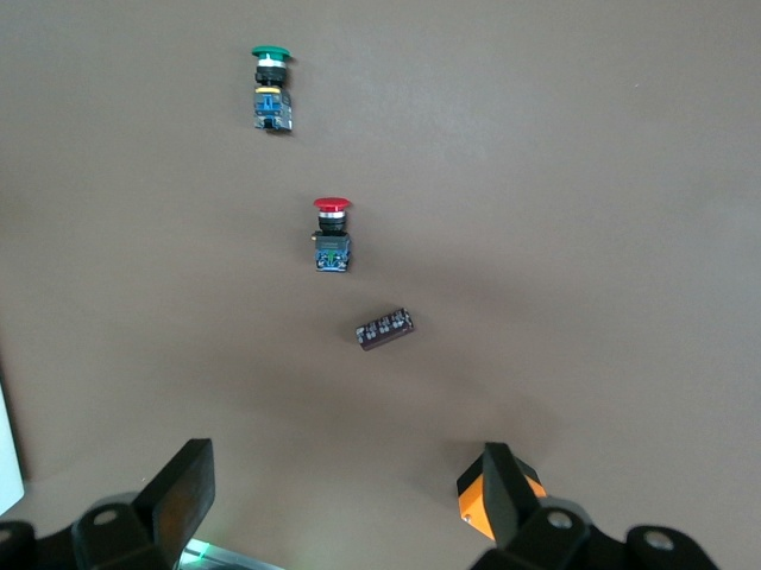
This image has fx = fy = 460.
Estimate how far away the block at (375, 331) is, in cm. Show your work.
Physical span: about 6.7 cm
Edge pixels: (357, 340), (411, 317)
Span in the image = sqrt((411 - 357)^2 + (340 - 317)^2) = 59 px
Depth = focal length * physical span / span in the image = 460 * 6.7 / 59 = 52.2 cm
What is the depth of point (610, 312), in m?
0.528
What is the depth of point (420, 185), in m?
0.505
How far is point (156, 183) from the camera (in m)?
0.520
